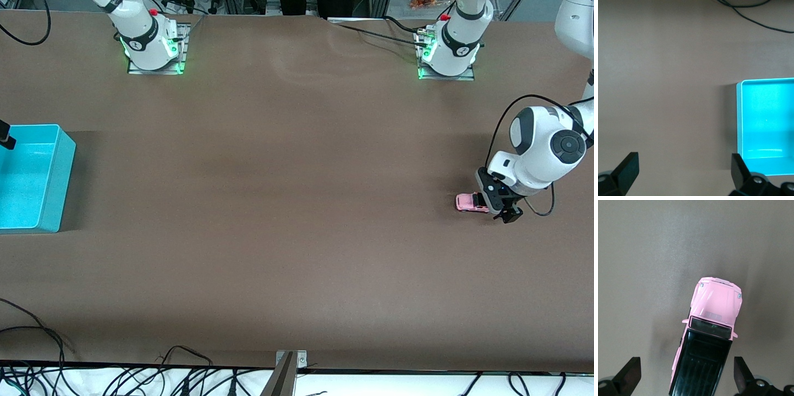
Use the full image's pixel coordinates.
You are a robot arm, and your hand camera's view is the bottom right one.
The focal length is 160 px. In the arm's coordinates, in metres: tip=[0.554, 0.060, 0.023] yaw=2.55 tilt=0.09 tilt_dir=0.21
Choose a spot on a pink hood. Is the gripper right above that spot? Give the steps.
Pink hood: at (714, 305)
Spot straight below the gripper: (687, 359)
Gap right in the image ≈ 0.028 m
Gap up in the image ≈ 0.056 m
Image right, in the arm's axes = (cos(yaw), sin(yaw)) = (cos(2.55), sin(2.55)) = (-0.830, 0.558)
Image up, in the arm's axes = (-sin(yaw), cos(yaw)) = (-0.558, -0.830)
Move = gap right × image right + gap up × image up = 0.028 × (-0.830, 0.558) + 0.056 × (-0.558, -0.830) = (-0.054, -0.031) m
Goal = tip + move = (0.554, 0.060) + (-0.054, -0.031) = (0.500, 0.029) m
Length of the move = √((-0.054)² + (-0.031)²) = 0.062 m
Lined up (within 0.02 m)? 0.062 ≥ 0.02, so no
